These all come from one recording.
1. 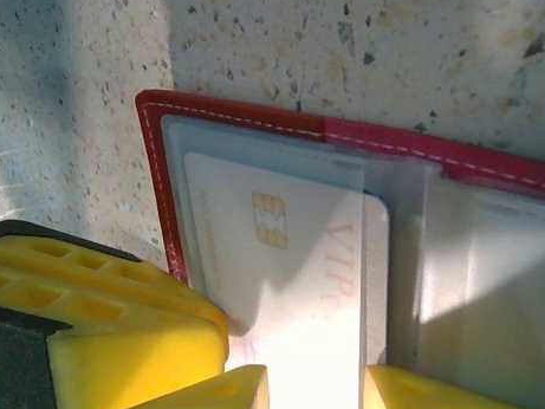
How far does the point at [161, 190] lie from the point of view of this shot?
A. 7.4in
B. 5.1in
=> B
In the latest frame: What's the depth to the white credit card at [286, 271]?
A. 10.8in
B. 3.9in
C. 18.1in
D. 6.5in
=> B
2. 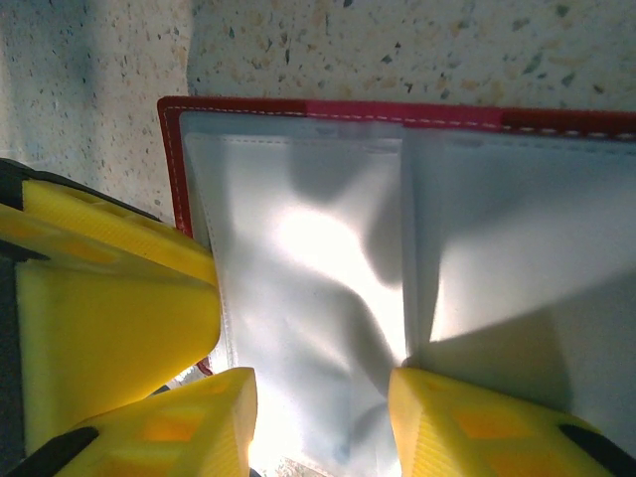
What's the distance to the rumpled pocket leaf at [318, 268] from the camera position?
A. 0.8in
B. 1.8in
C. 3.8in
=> C
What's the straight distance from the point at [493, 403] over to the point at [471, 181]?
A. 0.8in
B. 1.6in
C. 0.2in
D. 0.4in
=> B
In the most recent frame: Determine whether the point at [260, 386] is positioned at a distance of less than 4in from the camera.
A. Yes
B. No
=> B
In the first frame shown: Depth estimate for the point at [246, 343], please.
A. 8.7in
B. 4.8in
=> B
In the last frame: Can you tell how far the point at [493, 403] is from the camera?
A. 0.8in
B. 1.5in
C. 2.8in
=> C
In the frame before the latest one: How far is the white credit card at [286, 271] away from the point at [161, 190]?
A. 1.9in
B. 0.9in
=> A
